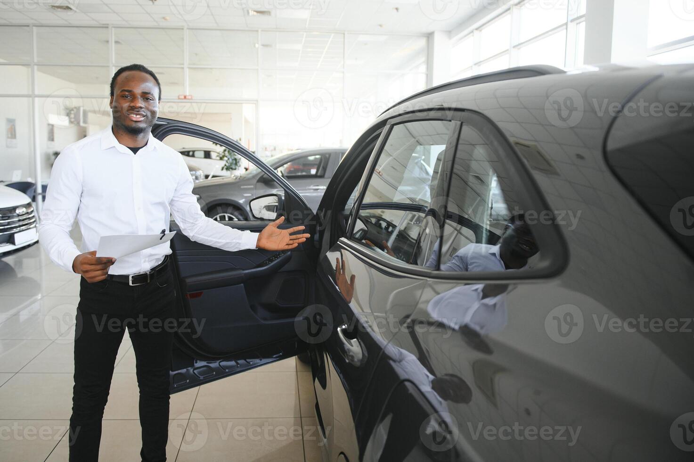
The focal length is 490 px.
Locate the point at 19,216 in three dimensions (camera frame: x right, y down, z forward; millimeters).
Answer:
(-3638, -160, 5488)

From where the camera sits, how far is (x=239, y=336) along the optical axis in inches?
88.4

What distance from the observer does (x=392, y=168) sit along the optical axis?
1517mm

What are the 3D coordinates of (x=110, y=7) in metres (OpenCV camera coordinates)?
(-4.46, -4.21, 9.31)

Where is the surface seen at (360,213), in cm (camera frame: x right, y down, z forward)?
(4, -6, 168)

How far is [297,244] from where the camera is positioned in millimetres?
2119

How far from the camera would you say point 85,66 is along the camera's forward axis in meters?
10.7

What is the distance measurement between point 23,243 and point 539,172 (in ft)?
20.3

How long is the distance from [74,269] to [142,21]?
34.1ft

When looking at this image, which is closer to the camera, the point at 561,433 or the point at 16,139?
the point at 561,433

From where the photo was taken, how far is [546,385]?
63cm

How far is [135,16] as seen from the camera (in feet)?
32.6

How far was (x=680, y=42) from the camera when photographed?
561cm

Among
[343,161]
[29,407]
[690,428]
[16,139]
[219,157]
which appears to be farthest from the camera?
[16,139]

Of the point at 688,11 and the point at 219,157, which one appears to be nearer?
the point at 688,11

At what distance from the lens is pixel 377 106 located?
430 inches

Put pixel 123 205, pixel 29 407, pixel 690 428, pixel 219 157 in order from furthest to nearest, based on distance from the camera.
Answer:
pixel 219 157 → pixel 29 407 → pixel 123 205 → pixel 690 428

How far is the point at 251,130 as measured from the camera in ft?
36.7

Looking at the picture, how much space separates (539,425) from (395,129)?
107 cm

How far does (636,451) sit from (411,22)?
36.2ft

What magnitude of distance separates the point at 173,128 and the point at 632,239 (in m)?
1.85

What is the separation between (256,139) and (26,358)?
840 centimetres

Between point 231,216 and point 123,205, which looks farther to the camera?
point 231,216
